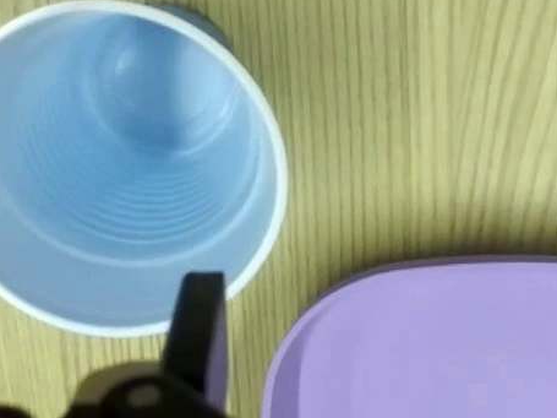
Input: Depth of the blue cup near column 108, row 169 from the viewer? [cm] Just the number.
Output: 32.6
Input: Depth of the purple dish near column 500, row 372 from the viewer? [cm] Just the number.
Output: 38.0
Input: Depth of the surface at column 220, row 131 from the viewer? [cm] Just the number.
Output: 34.4
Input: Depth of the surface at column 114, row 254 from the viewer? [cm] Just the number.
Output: 29.3
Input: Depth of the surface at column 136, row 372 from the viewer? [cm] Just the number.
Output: 12.1
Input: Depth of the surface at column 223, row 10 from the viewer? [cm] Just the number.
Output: 33.3
